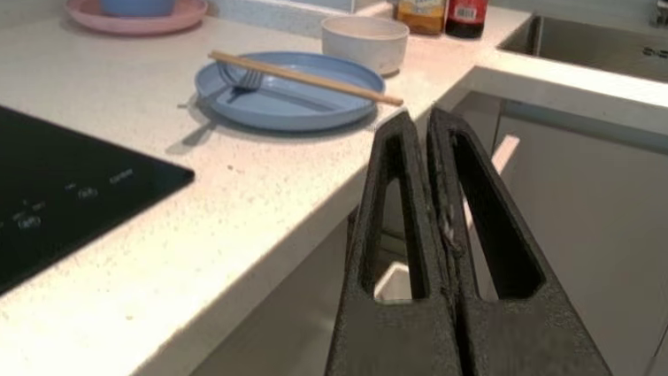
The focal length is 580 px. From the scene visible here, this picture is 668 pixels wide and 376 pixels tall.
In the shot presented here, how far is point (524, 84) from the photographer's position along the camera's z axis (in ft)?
2.57

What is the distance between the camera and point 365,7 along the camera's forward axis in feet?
2.84

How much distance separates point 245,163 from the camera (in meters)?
0.50

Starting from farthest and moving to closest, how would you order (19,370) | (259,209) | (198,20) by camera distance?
(198,20) → (259,209) → (19,370)

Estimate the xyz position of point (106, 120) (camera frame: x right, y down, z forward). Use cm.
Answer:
(-21.7, -6.4, 55.6)

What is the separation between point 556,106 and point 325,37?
337 mm

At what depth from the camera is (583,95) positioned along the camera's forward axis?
2.467ft

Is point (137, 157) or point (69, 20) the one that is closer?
point (137, 157)

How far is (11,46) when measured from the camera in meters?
0.74

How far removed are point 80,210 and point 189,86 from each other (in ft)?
0.92

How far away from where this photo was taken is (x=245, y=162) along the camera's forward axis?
0.50 m

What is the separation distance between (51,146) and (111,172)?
7.1 centimetres

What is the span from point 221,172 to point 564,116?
53.4 cm

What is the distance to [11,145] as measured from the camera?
47.7cm

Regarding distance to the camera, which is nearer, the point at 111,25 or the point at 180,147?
the point at 180,147

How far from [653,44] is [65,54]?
1.03 metres

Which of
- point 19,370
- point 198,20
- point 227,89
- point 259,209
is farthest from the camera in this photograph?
point 198,20

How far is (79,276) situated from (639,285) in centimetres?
79.8

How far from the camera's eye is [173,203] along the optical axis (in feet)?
1.40

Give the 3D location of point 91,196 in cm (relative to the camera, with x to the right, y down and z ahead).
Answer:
(-17.2, 0.6, 41.5)

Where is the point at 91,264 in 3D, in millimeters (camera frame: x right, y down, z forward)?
(-147, 46, 356)

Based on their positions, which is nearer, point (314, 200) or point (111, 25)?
point (314, 200)

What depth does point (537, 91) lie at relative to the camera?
78.0 cm
